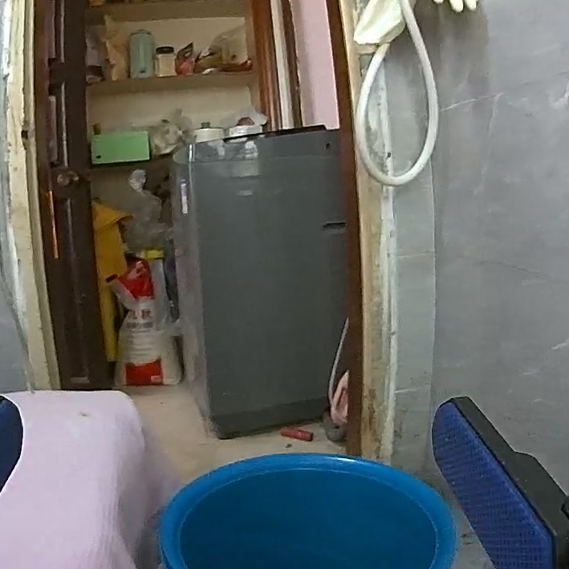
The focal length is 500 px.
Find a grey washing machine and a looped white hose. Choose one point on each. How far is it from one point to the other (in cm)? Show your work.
Grey washing machine: at (266, 283), depth ≈ 134.2 cm
Looped white hose: at (395, 123), depth ≈ 94.5 cm
Difference across the image ≈ 41.9 cm
Depth difference = 134.2 - 94.5 = 39.7 cm
Total distance = sqrt(difference across the image^2 + depth difference^2) = sqrt(41.9^2 + 39.7^2) = 57.7 cm
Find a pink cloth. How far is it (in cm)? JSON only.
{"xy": [34, 564], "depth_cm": 24.3}
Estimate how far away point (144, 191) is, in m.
1.91
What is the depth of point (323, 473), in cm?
50.5
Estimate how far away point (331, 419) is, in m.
1.37
